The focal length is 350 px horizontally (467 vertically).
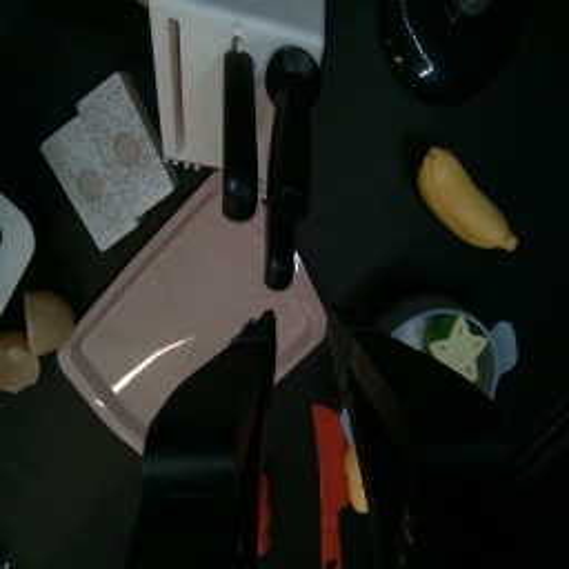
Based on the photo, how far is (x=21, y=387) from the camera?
310 millimetres

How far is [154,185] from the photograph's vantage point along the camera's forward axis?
275 mm

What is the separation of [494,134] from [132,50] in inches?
11.51

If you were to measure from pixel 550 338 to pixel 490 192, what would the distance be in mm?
142

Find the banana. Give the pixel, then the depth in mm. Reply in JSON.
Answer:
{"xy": [463, 196], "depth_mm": 270}

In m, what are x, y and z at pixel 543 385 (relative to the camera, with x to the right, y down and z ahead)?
(0.270, 0.081, 0.363)

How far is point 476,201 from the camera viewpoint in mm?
272

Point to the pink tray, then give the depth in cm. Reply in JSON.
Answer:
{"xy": [190, 303], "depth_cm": 31.7}

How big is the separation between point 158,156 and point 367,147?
0.17 metres

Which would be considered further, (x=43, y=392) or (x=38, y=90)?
(x=43, y=392)

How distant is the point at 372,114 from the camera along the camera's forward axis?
27.8 centimetres

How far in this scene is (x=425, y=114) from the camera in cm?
28.0

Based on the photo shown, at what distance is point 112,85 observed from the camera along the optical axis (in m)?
0.25

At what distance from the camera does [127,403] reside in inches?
13.67

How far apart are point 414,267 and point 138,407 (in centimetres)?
28.6

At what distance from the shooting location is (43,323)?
0.29 metres

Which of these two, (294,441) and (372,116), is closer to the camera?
(372,116)

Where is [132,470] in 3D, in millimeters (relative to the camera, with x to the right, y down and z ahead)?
(-166, 151, 372)

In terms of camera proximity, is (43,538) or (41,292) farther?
(43,538)

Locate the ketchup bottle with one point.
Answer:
(358, 478)
